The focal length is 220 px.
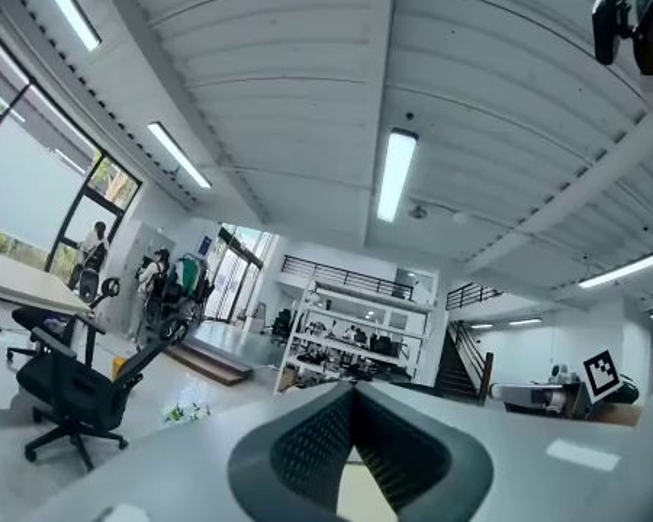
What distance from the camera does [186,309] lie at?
14.833 feet

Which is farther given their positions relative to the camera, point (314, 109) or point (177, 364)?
point (177, 364)

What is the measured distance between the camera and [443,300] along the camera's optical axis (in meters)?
3.271

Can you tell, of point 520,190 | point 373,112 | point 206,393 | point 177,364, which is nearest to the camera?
point 373,112

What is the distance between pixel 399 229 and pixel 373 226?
0.418 metres

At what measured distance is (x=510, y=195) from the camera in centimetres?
175.8

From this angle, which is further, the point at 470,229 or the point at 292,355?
the point at 292,355

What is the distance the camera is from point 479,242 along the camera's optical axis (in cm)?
274.3

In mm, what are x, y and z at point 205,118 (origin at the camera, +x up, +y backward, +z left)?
(1604, -2101, 1381)

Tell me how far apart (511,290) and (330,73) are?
13.947 feet

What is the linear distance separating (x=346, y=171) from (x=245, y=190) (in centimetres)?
177.0

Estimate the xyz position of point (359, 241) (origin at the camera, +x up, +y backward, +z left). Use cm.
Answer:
(35.1, -383.3, -57.3)

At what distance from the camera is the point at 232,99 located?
1796 millimetres

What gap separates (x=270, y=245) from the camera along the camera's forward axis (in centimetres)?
597.1

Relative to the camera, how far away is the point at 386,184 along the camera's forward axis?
6.056 feet

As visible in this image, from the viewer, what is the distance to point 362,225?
306.0 centimetres

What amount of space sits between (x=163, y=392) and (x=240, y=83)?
10.213ft

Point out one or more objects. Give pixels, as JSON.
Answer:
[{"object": "flower", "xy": [186, 413]}]
